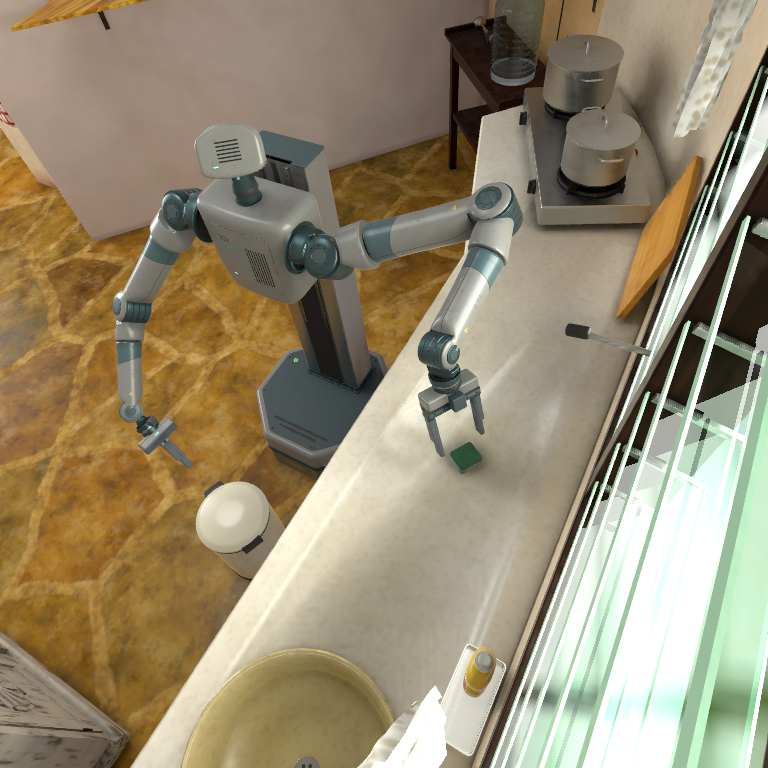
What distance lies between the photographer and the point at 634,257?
5.464 feet

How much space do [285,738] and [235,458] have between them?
136.8 centimetres

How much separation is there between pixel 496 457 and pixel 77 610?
1752 millimetres

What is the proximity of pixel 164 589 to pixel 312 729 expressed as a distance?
45.34 inches

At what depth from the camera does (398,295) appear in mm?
2859

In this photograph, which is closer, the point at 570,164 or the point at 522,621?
the point at 522,621

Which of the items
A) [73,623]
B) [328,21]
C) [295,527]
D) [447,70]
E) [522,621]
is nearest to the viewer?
[522,621]

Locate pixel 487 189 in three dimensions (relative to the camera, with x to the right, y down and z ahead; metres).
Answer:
(0.220, -0.413, 1.175)

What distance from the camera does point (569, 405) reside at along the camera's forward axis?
1.41 metres

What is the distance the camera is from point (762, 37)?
1.19 metres

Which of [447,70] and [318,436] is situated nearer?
[318,436]

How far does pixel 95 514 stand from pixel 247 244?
1.52 metres

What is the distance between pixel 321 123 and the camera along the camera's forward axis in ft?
10.67

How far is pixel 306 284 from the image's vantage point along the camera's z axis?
1535 mm

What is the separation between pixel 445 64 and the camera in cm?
325.1

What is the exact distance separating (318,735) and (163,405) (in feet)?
5.89

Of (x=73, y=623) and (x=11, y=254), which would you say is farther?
(x=11, y=254)

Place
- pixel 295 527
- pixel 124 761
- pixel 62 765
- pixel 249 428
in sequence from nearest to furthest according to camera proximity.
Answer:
1. pixel 295 527
2. pixel 62 765
3. pixel 124 761
4. pixel 249 428

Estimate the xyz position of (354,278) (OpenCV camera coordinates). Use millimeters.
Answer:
(-98, -350, 1837)

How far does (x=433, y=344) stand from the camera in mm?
1106

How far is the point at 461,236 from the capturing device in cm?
123.5

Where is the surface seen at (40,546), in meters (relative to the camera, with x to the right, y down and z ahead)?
(-1.397, 0.661, 2.251)

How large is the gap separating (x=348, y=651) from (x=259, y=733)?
0.28 metres
